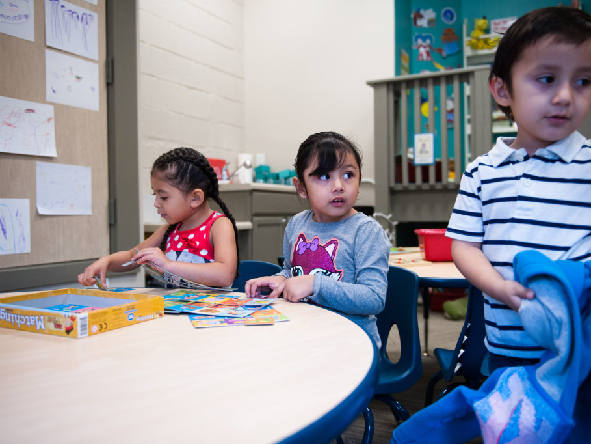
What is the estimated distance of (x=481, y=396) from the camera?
2.00ft

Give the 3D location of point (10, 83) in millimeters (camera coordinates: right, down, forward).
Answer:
(-1096, -534, 1772)

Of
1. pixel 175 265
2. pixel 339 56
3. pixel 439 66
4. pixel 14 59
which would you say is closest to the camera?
pixel 175 265

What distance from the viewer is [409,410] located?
1747 mm

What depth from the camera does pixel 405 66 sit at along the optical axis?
425 centimetres

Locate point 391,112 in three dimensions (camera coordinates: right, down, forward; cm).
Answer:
(67, -76, 314)

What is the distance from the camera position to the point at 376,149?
3.16 meters

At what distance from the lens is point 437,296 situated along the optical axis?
3453mm

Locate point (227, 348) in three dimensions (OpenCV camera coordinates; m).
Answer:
(-0.09, 0.17, 0.61)

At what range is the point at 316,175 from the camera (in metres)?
1.18

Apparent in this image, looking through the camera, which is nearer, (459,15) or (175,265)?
(175,265)

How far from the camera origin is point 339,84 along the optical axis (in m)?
3.86

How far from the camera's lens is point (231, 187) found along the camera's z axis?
2955 millimetres

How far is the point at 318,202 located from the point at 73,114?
53.7 inches

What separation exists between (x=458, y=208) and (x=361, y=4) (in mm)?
3435

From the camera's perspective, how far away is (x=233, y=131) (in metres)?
4.02

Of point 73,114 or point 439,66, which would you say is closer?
point 73,114

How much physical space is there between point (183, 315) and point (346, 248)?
46 cm

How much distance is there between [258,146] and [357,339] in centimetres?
361

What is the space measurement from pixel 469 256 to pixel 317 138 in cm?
57

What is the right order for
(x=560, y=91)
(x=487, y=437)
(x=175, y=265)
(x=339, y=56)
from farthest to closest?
(x=339, y=56), (x=175, y=265), (x=560, y=91), (x=487, y=437)

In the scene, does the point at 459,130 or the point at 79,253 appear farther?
the point at 459,130

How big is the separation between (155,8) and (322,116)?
1.54 m
